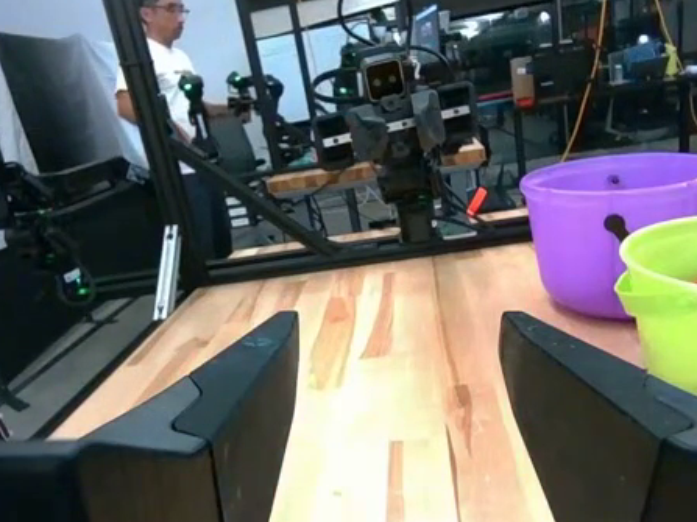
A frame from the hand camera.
(1) Tell me how far into the scene the point at (544, 482) sits, measured from the camera.
a) 0.2 m b) 0.1 m
Solution: b
(2) The point at (551, 331) and the point at (38, 268): how much farther off is the second one?
a) 1.4 m b) 0.7 m
Solution: b
(3) Judging from the image, how far is the point at (38, 268) from the point at (632, 100)?
a) 3.4 m b) 1.2 m c) 0.7 m d) 2.0 m
Solution: a
